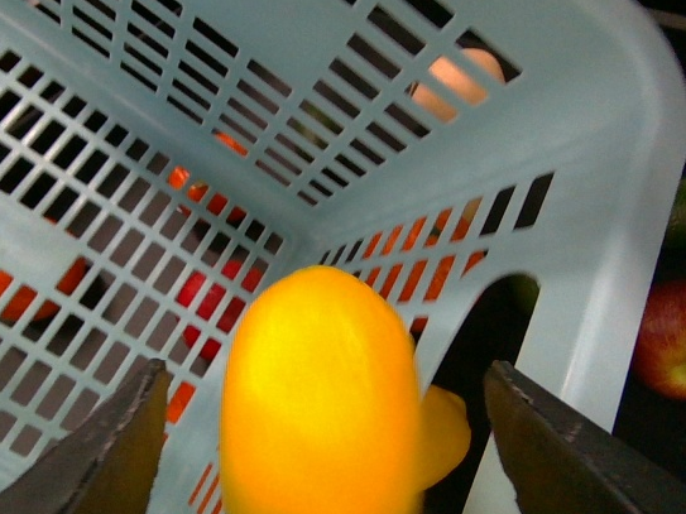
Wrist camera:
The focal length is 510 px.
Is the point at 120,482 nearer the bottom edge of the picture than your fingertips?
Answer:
Yes
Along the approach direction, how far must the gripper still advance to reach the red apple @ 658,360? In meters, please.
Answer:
Approximately 0.175 meters
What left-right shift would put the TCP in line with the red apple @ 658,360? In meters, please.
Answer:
Right: 0.237 meters
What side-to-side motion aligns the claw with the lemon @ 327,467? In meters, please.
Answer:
Right: 0.003 meters
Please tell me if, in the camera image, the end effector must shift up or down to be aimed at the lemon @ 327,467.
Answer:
Down
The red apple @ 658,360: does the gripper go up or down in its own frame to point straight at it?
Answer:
Down
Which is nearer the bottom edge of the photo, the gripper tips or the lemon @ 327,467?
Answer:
The lemon @ 327,467
